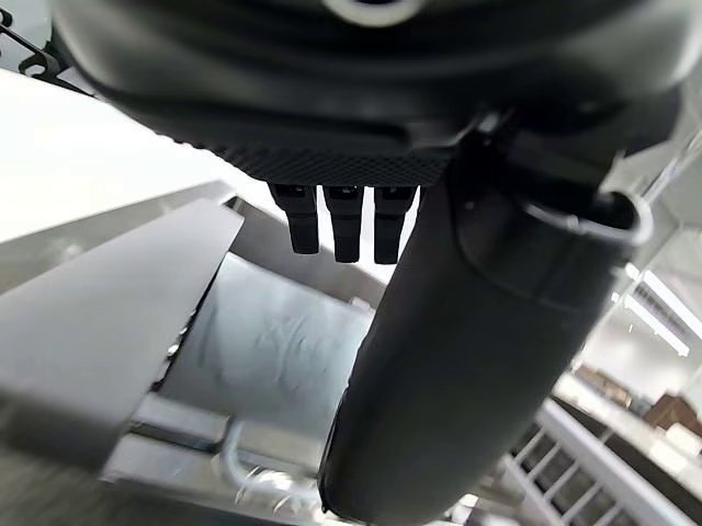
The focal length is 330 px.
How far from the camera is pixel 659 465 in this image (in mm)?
489

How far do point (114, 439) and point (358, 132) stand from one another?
7.0 cm

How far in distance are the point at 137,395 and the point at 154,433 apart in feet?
0.213

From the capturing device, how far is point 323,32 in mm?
37

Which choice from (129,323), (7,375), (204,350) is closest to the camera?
(7,375)

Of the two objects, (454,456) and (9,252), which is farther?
(9,252)

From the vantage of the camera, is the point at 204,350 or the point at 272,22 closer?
the point at 272,22

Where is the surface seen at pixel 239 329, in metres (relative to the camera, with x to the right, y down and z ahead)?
(-0.062, 0.025, 0.160)

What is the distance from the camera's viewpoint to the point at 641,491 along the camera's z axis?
0.241 meters

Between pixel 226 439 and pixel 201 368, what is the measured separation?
0.039m

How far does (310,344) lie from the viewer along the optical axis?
177 mm

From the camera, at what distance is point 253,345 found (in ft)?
0.527

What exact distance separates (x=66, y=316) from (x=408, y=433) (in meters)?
0.085

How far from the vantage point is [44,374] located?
6.5cm

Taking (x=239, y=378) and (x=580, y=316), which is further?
(x=239, y=378)

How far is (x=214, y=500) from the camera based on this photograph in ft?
0.293

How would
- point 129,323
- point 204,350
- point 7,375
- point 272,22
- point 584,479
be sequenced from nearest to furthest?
1. point 272,22
2. point 7,375
3. point 129,323
4. point 204,350
5. point 584,479

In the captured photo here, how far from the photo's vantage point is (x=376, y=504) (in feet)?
0.247

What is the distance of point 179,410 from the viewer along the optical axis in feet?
0.428

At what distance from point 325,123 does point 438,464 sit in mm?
65

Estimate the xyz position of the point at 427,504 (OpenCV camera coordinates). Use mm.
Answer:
(13, 50, 72)

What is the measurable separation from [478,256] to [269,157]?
45 millimetres

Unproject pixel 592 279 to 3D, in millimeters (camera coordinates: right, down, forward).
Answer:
(32, 0, 47)
